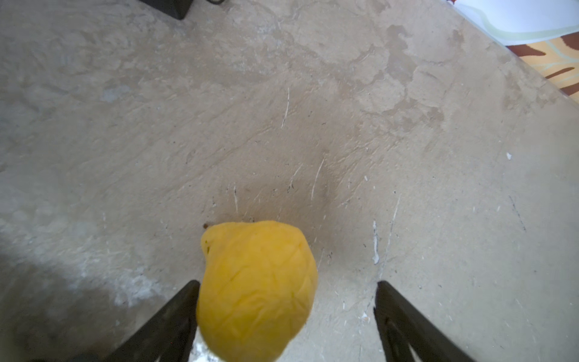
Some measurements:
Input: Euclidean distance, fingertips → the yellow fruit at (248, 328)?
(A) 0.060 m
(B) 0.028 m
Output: (B) 0.028 m
